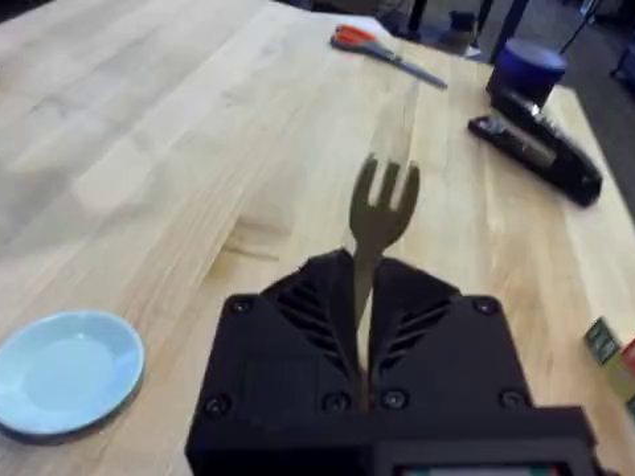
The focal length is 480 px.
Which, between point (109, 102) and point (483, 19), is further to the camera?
point (483, 19)

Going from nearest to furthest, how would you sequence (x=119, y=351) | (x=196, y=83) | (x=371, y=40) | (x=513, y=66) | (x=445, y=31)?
1. (x=119, y=351)
2. (x=196, y=83)
3. (x=513, y=66)
4. (x=371, y=40)
5. (x=445, y=31)

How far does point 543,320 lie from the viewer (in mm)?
393

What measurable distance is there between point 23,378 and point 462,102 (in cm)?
61.0

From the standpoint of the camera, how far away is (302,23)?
0.784 metres

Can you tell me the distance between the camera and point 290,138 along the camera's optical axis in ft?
1.728

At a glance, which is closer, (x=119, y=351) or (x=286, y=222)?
(x=119, y=351)

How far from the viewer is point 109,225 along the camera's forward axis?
15.31 inches

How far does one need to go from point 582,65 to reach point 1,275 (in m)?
4.404

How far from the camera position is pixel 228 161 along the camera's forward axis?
476 millimetres

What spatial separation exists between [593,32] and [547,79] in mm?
5004

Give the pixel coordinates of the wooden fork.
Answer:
(377,232)

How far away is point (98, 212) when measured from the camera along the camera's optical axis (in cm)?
39.8

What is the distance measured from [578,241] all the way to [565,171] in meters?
0.100

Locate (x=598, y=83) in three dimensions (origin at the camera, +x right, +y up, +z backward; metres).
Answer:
(2.143, 1.179, -3.507)

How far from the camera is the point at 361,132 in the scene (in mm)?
565

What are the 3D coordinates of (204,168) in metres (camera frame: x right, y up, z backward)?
(-0.105, 0.065, -0.461)

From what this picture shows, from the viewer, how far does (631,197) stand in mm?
2328
